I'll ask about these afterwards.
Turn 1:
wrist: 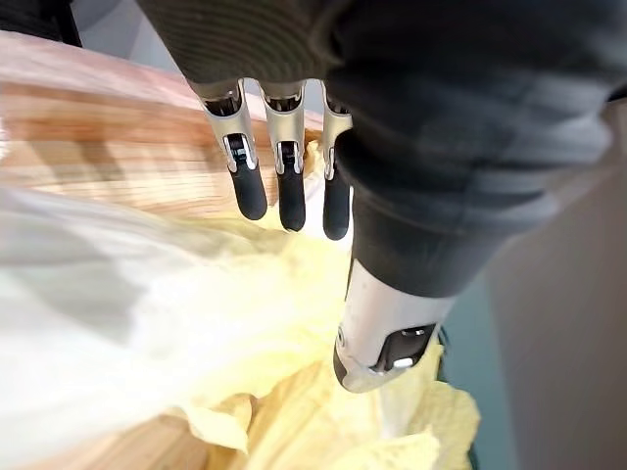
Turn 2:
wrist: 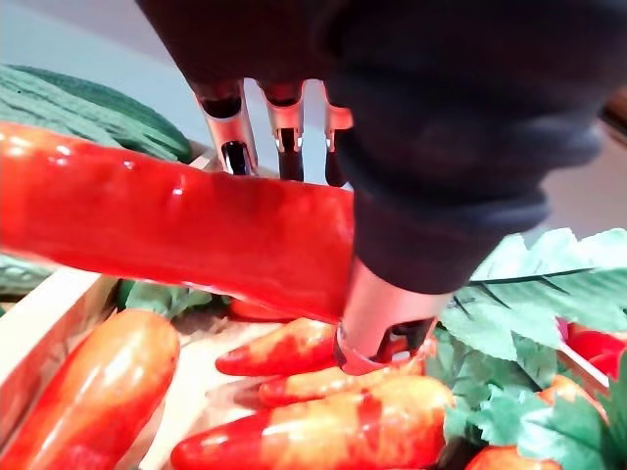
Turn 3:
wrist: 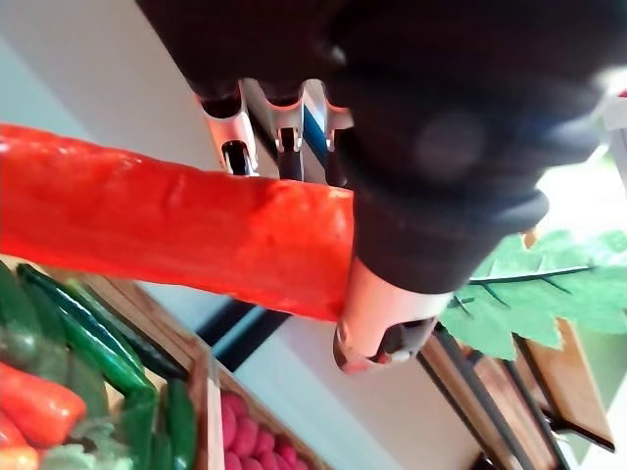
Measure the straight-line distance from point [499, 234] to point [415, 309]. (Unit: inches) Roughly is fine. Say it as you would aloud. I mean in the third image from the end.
one inch
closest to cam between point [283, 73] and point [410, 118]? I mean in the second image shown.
point [410, 118]
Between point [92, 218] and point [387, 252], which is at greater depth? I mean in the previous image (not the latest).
point [92, 218]
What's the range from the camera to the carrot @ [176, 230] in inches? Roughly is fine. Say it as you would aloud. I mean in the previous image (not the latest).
four inches
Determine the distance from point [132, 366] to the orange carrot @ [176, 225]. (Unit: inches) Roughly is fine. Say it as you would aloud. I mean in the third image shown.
fourteen inches
